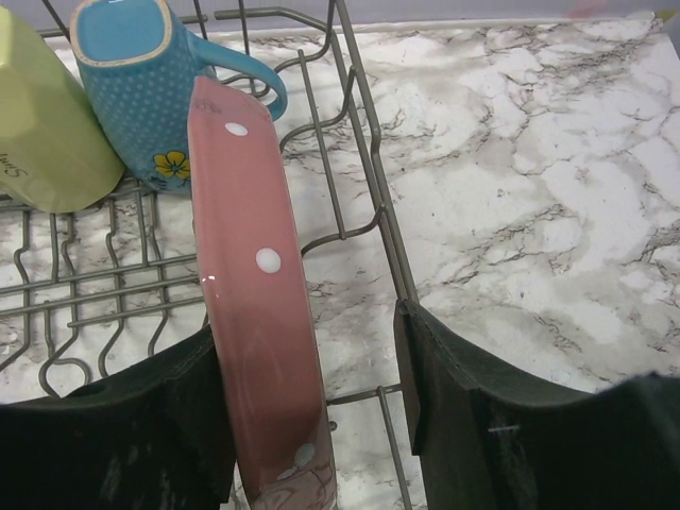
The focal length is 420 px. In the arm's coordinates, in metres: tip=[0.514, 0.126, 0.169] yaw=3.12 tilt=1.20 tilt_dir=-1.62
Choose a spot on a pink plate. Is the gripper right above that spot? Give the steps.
Pink plate: at (247, 236)
Where the gripper would land: (318, 356)
Error right in the image ~ -0.022 m
Error up in the image ~ 0.011 m
Image right, in the arm's axes = (cos(yaw), sin(yaw)) = (cos(3.12), sin(3.12)) = (-1.000, 0.022)
Image up, in the arm's axes = (-sin(yaw), cos(yaw)) = (-0.022, -1.000)
Move = error right * image right + error up * image up = -0.022 * (-1.000, 0.022) + 0.011 * (-0.022, -1.000) = (0.022, -0.011) m
New position = tip + move = (0.514, 0.126) + (0.022, -0.011) = (0.536, 0.115) m
Distance to move = sqrt(0.022**2 + (-0.011)**2) = 0.025 m
Lined up (within 0.02 m)? 0.025 >= 0.02, so no
